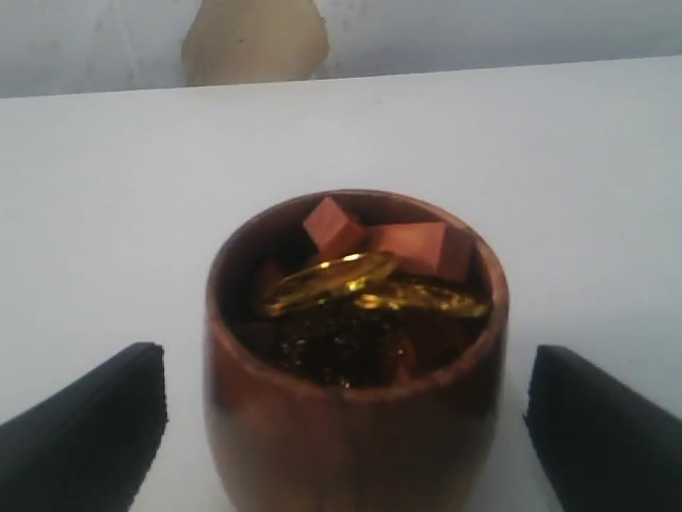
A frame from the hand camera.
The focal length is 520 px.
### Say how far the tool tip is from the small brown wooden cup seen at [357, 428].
1.0 inches

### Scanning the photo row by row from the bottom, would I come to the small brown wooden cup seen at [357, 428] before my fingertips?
yes

